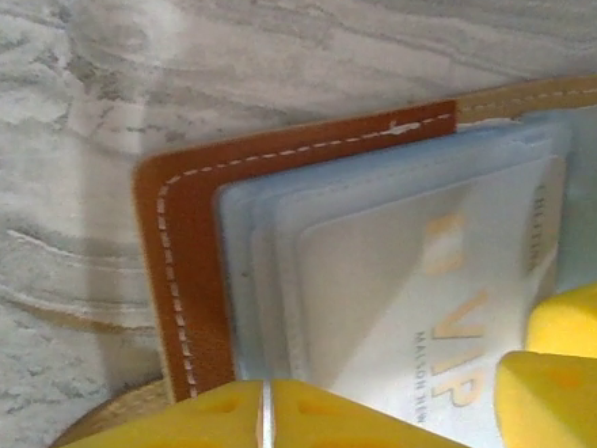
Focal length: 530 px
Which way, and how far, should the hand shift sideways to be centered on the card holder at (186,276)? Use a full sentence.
The sideways correction needed to align the end effector with the card holder at (186,276) is 0.5 in to the left.

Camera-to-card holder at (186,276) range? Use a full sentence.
The card holder at (186,276) lies at roughly 3.3 in from the camera.

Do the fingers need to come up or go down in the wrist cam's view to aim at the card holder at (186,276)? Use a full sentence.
To line up on the card holder at (186,276), the camera view shows the gripper should go up.

